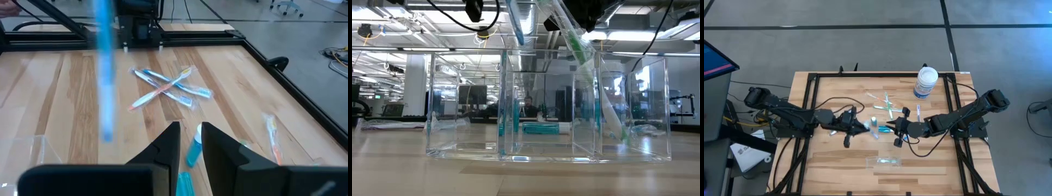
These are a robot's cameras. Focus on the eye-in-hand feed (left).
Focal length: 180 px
left or right of the gripper, the short teal tube at (192, 150)?
A) right
B) left
A

What's the remaining forward stroke to the short teal tube at (192, 150)?
A) 38 mm
B) 133 mm
C) 71 mm
B

What up/down adjustment of the end effector, in its own frame, centers it on the short teal tube at (192, 150)?
A) 116 mm up
B) 116 mm down
B

